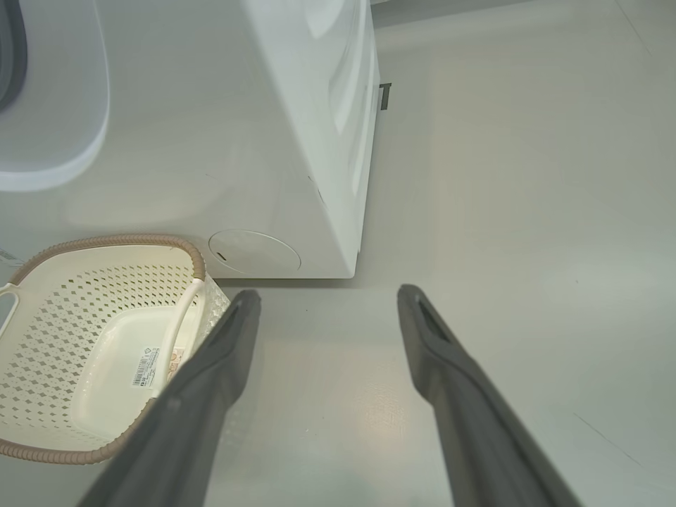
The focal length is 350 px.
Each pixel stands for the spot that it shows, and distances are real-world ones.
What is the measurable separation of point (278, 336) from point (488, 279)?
258mm

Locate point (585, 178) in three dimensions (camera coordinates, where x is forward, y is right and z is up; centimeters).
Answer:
(44.6, 32.0, 9.7)

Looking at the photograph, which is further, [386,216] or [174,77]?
[386,216]

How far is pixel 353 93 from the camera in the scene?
0.414m

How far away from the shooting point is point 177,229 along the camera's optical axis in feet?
1.187

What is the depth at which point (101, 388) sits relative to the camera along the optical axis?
447 mm

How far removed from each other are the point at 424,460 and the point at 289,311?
0.220 m

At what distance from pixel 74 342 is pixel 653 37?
102.9 cm

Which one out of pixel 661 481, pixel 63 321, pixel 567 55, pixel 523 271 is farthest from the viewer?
pixel 567 55

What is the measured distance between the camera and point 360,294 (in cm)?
42.6

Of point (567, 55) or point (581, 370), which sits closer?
point (581, 370)

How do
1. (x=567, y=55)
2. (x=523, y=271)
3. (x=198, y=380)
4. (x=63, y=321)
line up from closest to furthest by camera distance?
(x=198, y=380) < (x=523, y=271) < (x=63, y=321) < (x=567, y=55)

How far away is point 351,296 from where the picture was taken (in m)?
0.427

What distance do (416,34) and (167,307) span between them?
0.713 meters

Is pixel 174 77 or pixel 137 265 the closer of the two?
pixel 174 77

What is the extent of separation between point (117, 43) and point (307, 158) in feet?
0.446

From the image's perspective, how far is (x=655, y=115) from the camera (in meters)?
0.473

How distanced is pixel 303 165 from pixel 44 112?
0.742ft

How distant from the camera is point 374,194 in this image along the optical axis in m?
0.507

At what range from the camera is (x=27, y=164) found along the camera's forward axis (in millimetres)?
324

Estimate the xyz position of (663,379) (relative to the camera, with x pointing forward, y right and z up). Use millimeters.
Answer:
(309, 298, -116)

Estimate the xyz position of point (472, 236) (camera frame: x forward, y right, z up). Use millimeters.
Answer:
(436, 168, 21)

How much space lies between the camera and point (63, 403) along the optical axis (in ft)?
1.430
